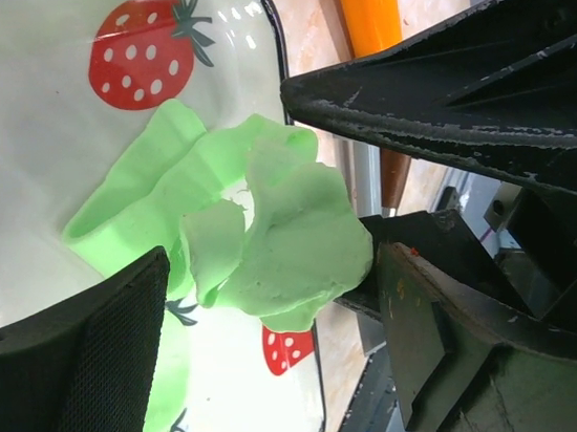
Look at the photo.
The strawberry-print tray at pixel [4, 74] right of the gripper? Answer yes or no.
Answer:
No.
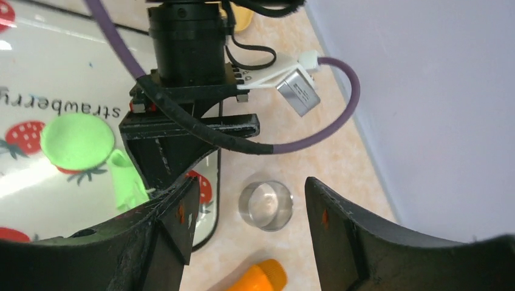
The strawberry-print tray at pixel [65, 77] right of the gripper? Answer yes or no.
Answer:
No.
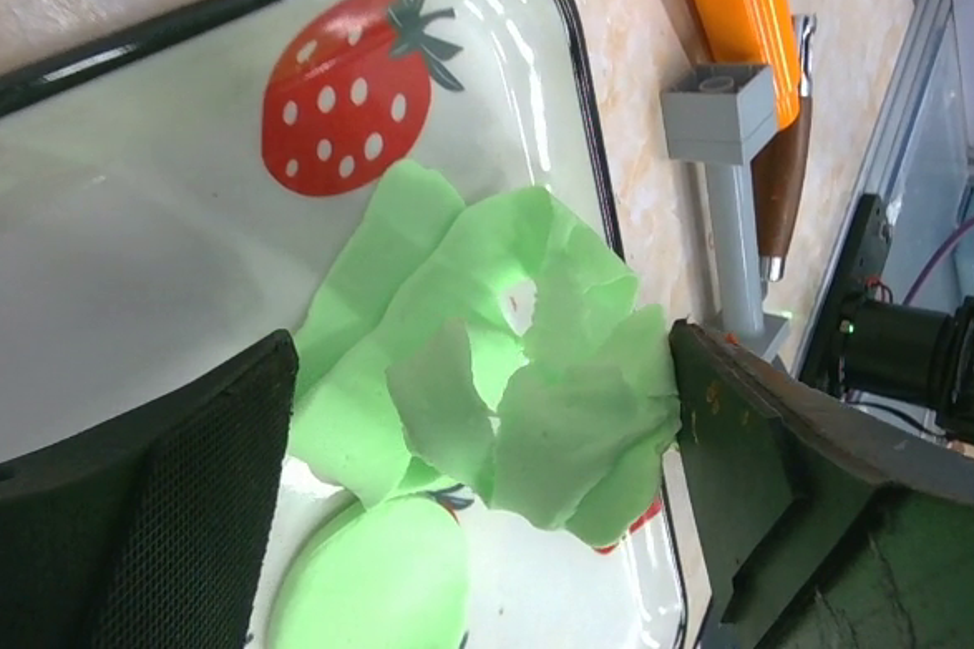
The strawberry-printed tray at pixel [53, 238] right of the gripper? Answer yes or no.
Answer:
No.
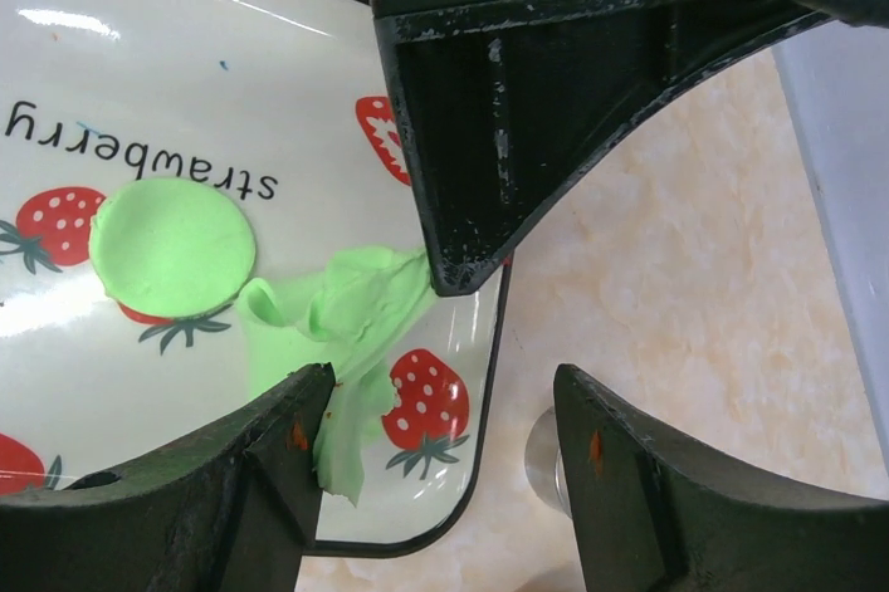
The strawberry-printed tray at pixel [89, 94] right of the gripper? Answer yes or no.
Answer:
No.
